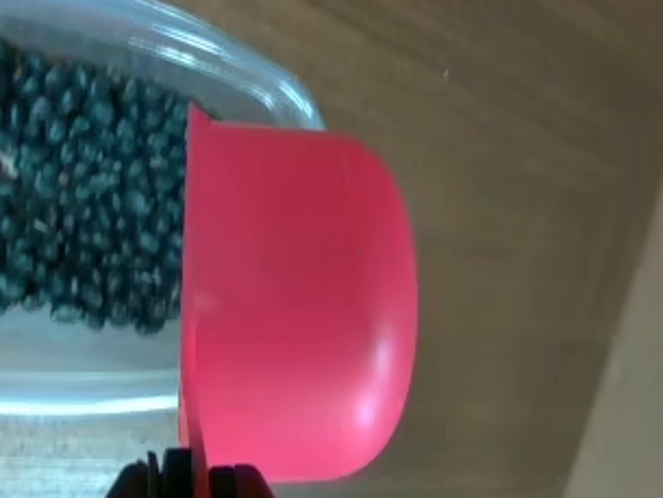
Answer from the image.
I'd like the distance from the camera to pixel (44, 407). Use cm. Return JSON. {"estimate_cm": 19.4}
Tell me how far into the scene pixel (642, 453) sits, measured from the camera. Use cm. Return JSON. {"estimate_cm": 56.7}
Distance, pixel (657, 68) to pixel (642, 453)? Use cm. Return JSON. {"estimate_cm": 27.6}
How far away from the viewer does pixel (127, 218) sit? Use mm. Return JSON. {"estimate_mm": 251}
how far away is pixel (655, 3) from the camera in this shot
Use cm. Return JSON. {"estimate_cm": 51.1}
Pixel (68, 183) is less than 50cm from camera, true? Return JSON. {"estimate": true}
